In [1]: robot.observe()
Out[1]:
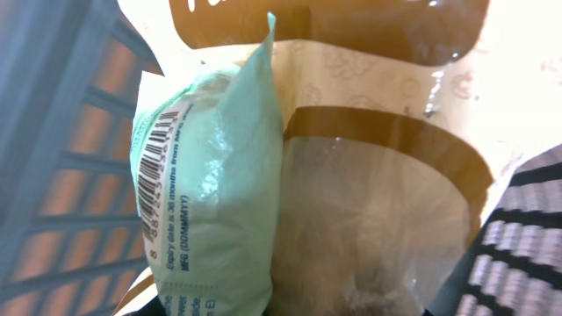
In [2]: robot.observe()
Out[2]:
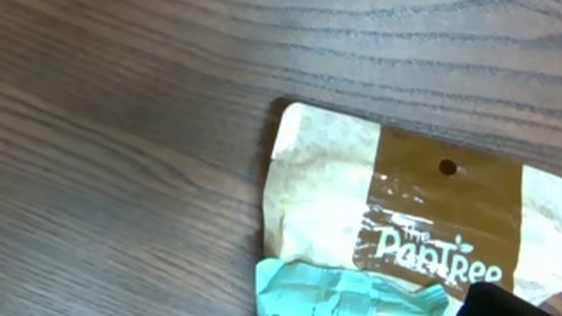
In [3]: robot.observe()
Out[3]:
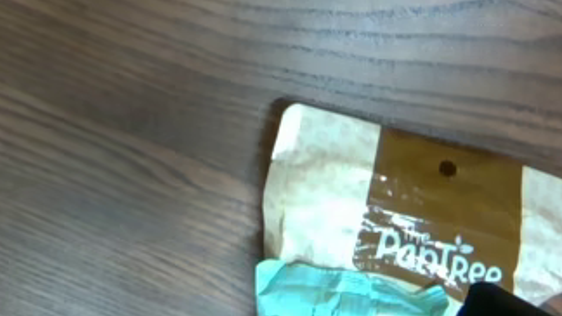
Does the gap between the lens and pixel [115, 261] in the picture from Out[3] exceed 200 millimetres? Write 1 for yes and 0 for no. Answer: 1
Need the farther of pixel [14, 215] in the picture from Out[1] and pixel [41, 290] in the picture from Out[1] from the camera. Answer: It's pixel [41, 290] in the picture from Out[1].
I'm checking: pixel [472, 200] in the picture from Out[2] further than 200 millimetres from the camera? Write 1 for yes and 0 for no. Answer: 1
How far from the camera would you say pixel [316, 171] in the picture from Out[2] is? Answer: Approximately 257 millimetres.
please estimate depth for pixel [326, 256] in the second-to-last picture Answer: Maybe 261 millimetres.
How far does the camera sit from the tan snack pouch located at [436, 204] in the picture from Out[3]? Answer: Roughly 262 millimetres from the viewpoint.
